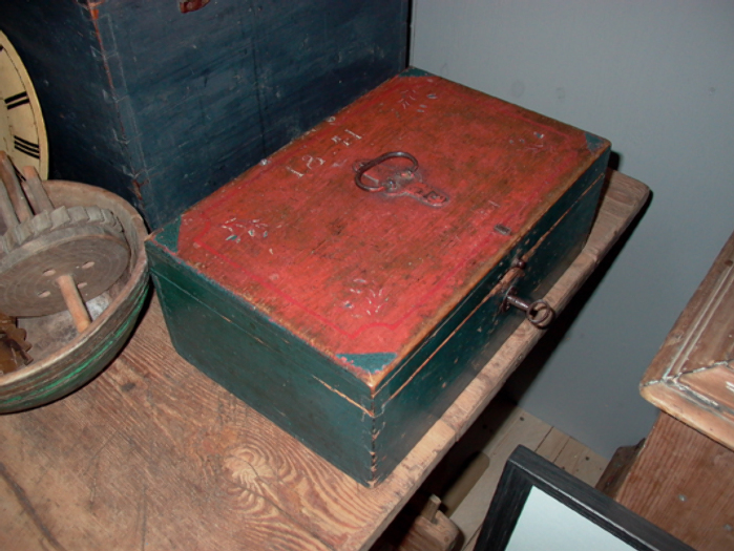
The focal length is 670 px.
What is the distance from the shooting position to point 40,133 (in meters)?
0.86

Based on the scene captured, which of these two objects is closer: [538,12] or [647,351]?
[538,12]

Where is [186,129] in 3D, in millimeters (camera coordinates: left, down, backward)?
(224, -181, -834)

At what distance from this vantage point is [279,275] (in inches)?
29.4

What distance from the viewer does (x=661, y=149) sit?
1.09 m

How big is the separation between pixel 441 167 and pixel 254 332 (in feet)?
1.12

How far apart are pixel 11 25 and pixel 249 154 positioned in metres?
0.32

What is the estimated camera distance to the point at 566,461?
5.37ft

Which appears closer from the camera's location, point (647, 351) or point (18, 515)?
point (18, 515)

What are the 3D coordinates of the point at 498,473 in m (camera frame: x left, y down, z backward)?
(-0.31, 0.47, -1.60)

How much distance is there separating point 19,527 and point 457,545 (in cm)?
93

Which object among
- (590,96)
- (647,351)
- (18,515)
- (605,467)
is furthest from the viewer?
(605,467)

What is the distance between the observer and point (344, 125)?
96 centimetres

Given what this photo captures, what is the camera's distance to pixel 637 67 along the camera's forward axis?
1032 mm

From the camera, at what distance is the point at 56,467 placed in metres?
0.79

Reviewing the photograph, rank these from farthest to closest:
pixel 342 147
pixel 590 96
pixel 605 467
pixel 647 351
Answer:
pixel 605 467, pixel 647 351, pixel 590 96, pixel 342 147

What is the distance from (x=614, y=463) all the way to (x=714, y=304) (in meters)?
0.76

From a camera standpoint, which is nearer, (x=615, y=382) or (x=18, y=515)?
(x=18, y=515)

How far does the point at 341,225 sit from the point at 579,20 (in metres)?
0.54

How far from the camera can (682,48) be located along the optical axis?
977 mm

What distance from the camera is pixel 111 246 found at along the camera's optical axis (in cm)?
80

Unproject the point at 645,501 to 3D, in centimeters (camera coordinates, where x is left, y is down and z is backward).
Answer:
(-34, 28, -82)

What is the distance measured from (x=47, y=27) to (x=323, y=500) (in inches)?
24.0
